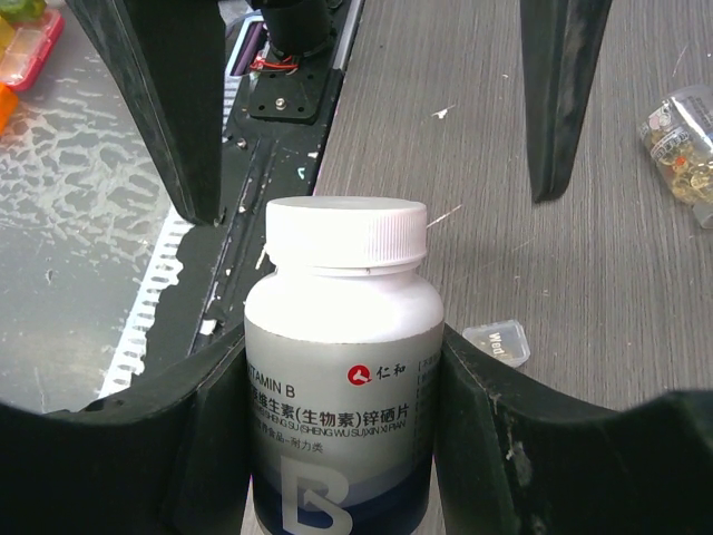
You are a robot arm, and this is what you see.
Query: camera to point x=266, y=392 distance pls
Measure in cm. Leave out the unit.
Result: 10.0
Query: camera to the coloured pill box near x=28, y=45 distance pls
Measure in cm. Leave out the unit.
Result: 49.4
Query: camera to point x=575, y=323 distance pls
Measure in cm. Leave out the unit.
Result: 30.6
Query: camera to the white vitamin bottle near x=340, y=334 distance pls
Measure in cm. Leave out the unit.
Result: 9.0
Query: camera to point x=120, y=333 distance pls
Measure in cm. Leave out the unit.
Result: 35.9
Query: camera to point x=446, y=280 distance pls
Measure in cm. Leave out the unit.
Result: 33.4
